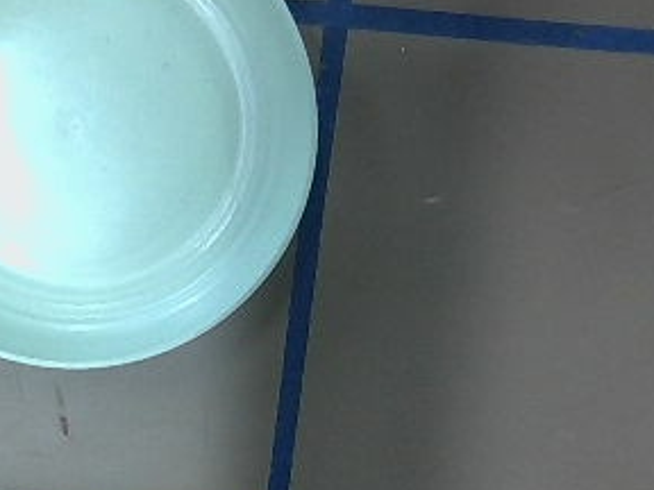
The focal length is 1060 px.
Query: Roughly how far is the spot at pixel [239, 243] from the plate near [66, 119] in the actual scene?
1) 1.8 inches
2) 3.5 inches
3) 0.9 inches
Result: 2
Query: What's the camera's distance to the spot at pixel [393, 259]?
1) 18.6 inches
2) 32.5 inches
Result: 1
Query: Say how far the spot at pixel [393, 259] is from the spot at pixel [144, 402].
1) 3.0 inches
2) 5.1 inches
Result: 2
Query: what depth is the plate near [66, 119] at
1) 8.6 inches
2) 4.3 inches
3) 17.1 inches
Result: 3
Query: From the camera, how far is the spot at pixel [112, 345]?
1) 17.6 inches
2) 11.0 inches
Result: 1
Query: distance from camera to the spot at pixel [185, 32]?
1) 67.1 inches
2) 33.8 inches
3) 17.0 inches
Result: 3
Query: What distance separates the spot at pixel [239, 243] from the camera?
1) 69.9 inches
2) 139.3 inches
3) 35.1 inches
4) 17.6 inches
Result: 4
Query: How far away does the spot at pixel [566, 311] sit from the point where this was shot?
1) 19.2 inches
2) 32.0 inches
Result: 1
